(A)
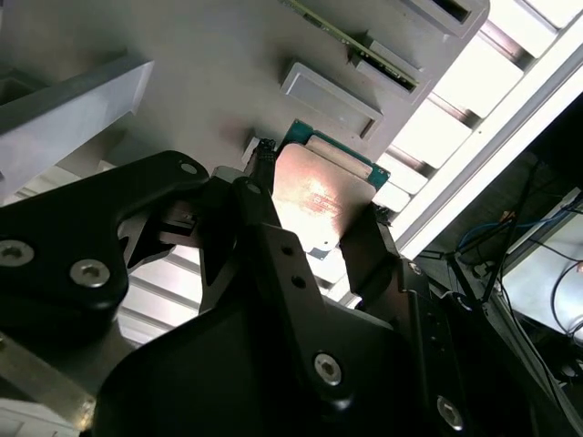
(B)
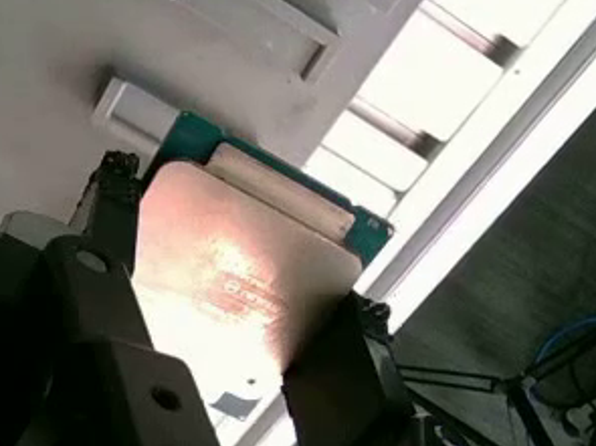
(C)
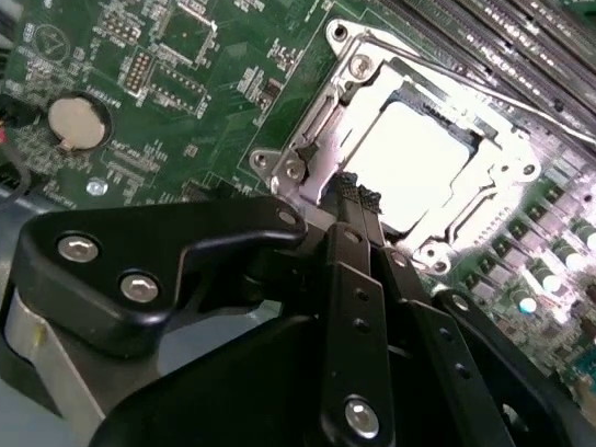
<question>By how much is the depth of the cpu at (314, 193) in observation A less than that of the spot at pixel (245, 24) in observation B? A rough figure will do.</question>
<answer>5 in</answer>
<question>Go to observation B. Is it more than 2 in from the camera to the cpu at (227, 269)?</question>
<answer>yes</answer>
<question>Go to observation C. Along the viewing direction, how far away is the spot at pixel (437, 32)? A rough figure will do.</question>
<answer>6 in</answer>
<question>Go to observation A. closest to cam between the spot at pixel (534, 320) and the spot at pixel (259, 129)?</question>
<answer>the spot at pixel (259, 129)</answer>
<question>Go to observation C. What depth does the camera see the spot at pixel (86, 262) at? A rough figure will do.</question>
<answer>3 in</answer>
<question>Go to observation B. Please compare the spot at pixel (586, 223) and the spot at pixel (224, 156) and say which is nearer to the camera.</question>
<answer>the spot at pixel (224, 156)</answer>
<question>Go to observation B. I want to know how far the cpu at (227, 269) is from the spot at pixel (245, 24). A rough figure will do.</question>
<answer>5 in</answer>
